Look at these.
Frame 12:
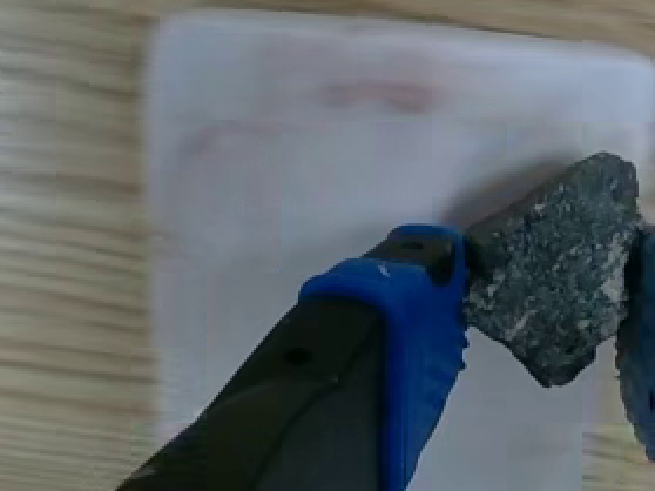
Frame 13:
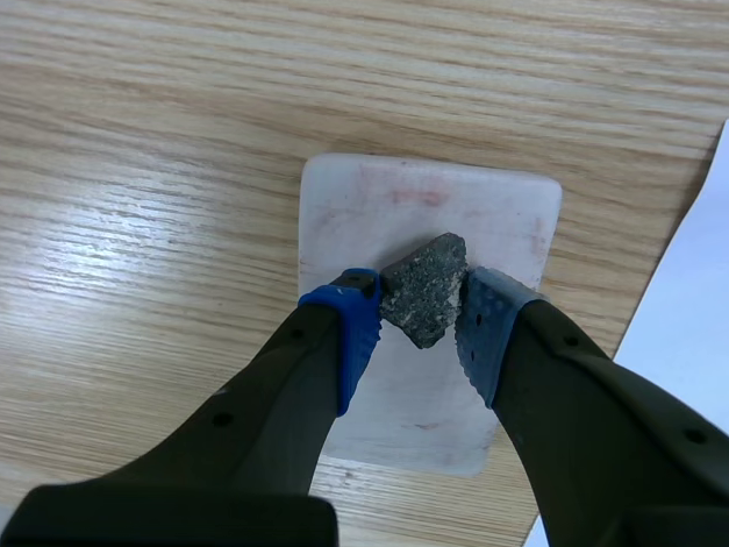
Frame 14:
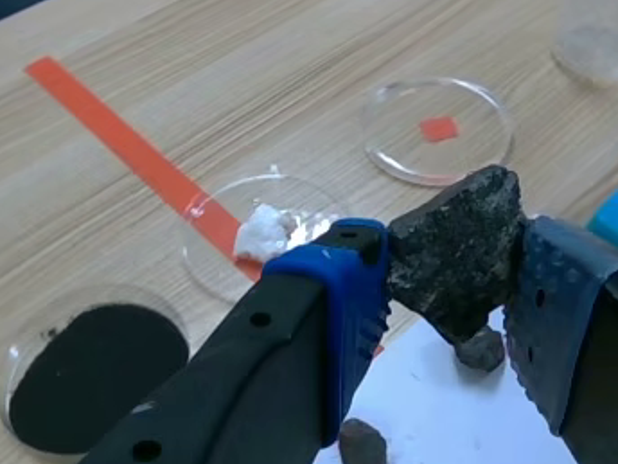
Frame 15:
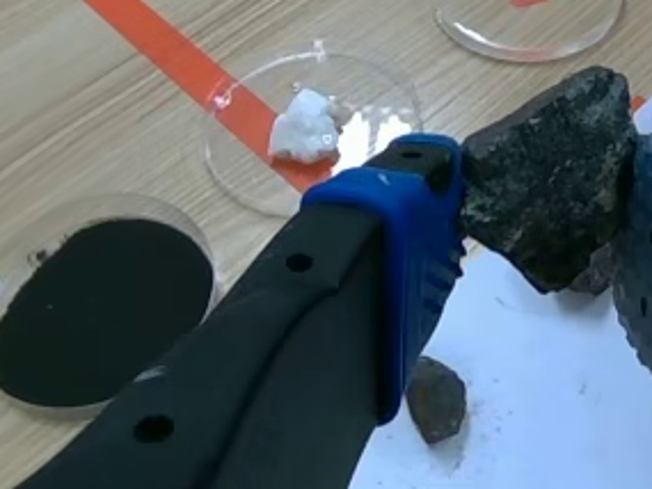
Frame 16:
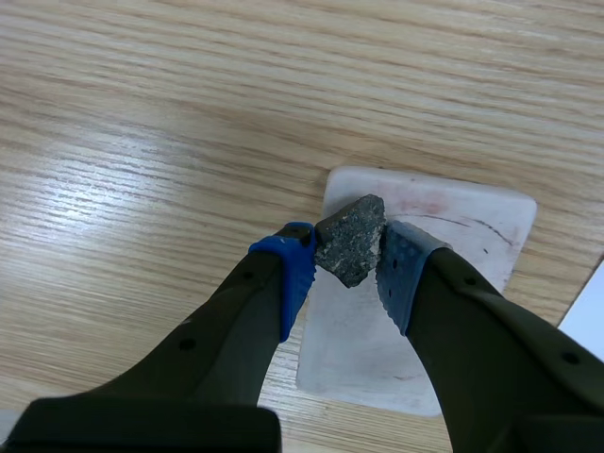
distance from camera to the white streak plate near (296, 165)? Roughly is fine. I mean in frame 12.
12 centimetres
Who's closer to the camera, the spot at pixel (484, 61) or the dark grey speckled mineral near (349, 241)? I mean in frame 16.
The spot at pixel (484, 61)
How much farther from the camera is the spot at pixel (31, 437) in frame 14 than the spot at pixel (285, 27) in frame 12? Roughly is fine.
20 centimetres
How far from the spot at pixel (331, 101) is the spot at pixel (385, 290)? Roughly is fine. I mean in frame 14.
34 centimetres
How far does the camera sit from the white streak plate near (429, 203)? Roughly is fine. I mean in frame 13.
11 centimetres
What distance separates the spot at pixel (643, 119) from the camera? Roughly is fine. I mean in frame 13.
11 centimetres
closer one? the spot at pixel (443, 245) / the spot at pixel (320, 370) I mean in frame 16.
The spot at pixel (443, 245)
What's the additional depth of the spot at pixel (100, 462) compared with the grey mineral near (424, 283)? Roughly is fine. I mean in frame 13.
7 centimetres
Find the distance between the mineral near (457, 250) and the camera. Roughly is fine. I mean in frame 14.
13 centimetres
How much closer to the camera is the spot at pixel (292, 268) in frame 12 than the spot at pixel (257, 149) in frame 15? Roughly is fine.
25 centimetres
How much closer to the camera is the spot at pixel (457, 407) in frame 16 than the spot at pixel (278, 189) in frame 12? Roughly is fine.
3 centimetres
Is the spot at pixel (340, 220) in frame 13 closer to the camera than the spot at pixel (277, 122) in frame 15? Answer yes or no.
Yes
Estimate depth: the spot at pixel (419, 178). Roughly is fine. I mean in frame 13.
11 centimetres
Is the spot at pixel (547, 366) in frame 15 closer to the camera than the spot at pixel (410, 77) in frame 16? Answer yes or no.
No
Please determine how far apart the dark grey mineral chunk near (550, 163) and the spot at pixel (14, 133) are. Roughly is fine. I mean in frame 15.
32 centimetres
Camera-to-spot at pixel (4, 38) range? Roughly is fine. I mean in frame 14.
52 centimetres
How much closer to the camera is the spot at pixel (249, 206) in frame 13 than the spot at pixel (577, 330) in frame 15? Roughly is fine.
18 centimetres
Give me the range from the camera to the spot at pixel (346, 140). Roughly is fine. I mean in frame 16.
12 centimetres
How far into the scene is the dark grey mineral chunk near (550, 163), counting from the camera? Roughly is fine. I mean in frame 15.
12 centimetres
